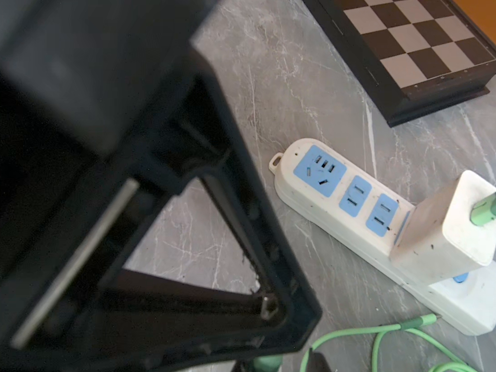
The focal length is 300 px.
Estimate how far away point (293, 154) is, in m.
0.241
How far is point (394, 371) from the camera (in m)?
0.213
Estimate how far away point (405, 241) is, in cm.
20.5
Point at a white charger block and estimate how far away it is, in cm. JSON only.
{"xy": [442, 247], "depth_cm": 17.3}
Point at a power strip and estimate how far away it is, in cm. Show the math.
Location: (322, 185)
Opposite edges: (368, 262), (411, 203)
Size in pixels = √((411 - 368)² + (262 - 203)²) = 73 px
Real size ≈ 5.5 cm
Distance from the camera = focal length × real size / size in pixels = 300 × 5.5 / 73 = 22.6 cm
